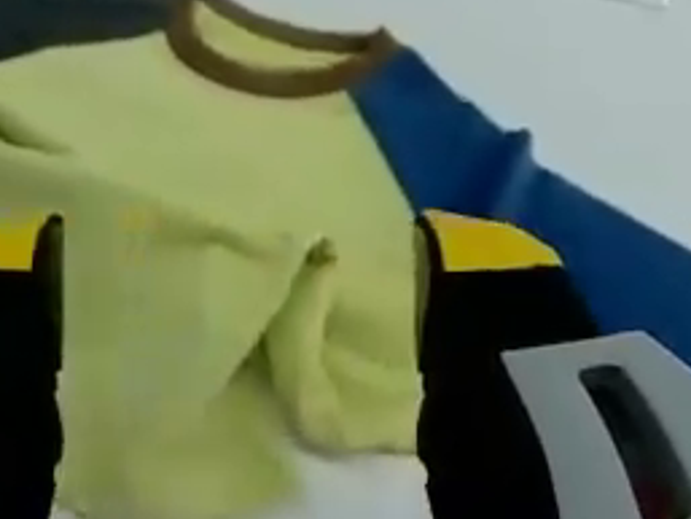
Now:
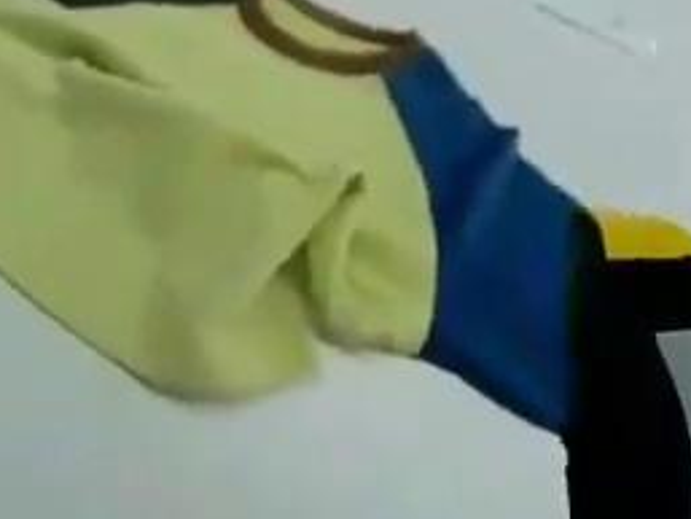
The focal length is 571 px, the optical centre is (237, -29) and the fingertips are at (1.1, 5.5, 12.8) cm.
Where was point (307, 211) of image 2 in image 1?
[263, 296]
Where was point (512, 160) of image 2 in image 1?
[528, 173]
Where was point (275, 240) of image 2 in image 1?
[223, 340]
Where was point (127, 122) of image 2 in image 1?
[33, 201]
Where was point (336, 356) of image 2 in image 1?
[323, 467]
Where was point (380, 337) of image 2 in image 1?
[377, 445]
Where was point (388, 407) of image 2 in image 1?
out of view
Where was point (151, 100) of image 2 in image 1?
[58, 172]
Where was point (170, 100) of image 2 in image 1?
[80, 169]
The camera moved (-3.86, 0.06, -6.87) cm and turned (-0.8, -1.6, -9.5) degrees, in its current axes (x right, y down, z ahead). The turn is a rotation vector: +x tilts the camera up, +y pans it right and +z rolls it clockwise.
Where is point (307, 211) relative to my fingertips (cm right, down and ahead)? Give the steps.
Match in image 1: (263, 296)
Lens distortion: too large to triangulate
Depth by eye ≈ 24.2 cm
Right of the camera ≈ 3.2 cm
Down from the camera ≈ 10.9 cm
Offset = (right, down, depth) - fingertips = (3.2, 10.9, 24.2) - (1.1, 5.5, 12.8) = (2.1, 5.4, 11.4) cm
If I closed now, would that point be between the fingertips? no
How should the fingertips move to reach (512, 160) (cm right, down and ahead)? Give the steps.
Match in image 1: (528, 173)
Lens distortion: too large to triangulate
Depth by eye ≈ 29.6 cm
Right of the camera ≈ 16.2 cm
Down from the camera ≈ 11.1 cm
Offset = (right, down, depth) - fingertips = (16.2, 11.1, 29.6) - (1.1, 5.5, 12.8) = (15.1, 5.6, 16.8) cm
If I closed now, would that point be between the fingertips? no
